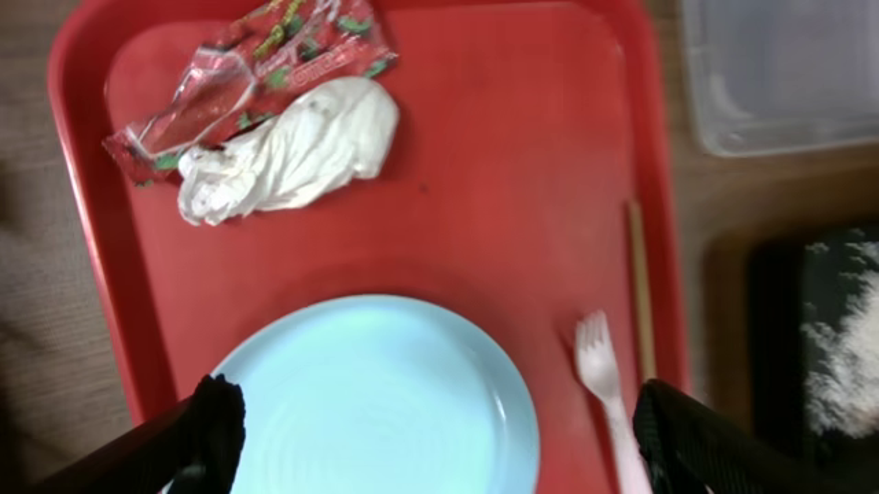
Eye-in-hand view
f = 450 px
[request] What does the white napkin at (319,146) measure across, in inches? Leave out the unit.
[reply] 1.6
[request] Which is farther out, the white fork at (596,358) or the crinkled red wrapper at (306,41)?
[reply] white fork
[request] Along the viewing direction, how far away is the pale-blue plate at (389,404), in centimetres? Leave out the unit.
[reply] 23.9
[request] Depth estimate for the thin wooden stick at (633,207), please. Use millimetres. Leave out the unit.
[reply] 274
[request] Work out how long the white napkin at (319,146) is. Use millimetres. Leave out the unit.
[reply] 105
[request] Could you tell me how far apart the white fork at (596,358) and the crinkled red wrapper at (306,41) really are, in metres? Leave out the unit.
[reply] 0.236
